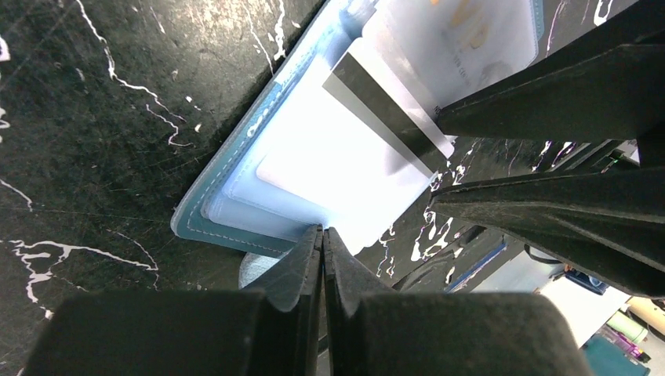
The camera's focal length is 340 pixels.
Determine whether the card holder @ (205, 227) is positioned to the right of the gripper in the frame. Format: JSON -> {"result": false}
